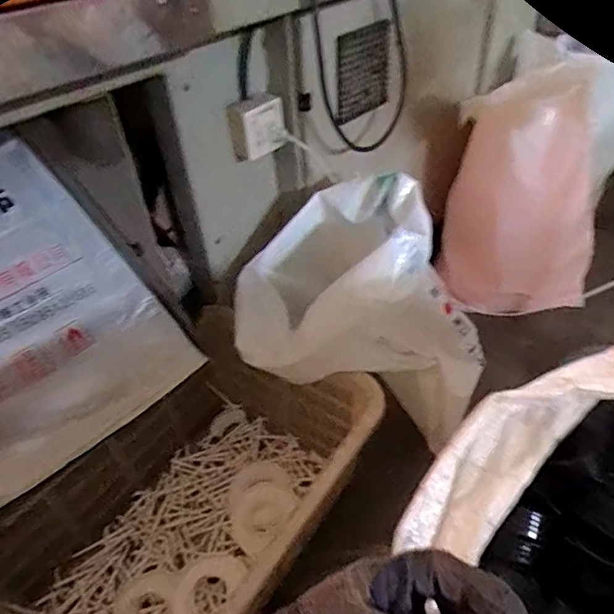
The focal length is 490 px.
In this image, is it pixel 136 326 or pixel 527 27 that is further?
pixel 527 27

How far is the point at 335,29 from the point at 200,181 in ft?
1.074

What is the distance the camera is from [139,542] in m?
0.911

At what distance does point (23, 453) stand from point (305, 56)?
0.771 m

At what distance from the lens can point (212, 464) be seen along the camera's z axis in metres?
1.013

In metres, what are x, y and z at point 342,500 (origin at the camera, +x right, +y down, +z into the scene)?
(0.072, 0.390, 0.986)

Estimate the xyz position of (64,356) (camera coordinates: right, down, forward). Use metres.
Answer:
(-0.424, 0.086, 0.854)

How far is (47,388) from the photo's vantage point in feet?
2.700

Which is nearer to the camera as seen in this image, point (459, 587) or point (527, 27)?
point (459, 587)

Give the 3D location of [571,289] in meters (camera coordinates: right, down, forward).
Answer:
(0.678, -0.045, 1.251)

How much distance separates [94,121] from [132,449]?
57.8cm

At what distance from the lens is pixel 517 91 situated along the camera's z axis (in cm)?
93.3

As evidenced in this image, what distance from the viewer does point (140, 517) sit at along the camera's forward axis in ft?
3.088

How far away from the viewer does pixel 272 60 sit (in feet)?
2.576

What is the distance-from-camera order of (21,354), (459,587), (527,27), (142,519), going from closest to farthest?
(459,587)
(21,354)
(142,519)
(527,27)

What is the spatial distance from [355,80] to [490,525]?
74.4 centimetres

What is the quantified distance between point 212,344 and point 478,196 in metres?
0.719

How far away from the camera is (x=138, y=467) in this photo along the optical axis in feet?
3.137

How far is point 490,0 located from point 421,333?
0.817 meters

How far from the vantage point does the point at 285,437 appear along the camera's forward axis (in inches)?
40.76

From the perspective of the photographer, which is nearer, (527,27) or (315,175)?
(315,175)

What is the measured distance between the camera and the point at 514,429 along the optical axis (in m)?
0.413

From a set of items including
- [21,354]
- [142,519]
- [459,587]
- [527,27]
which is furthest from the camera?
[527,27]
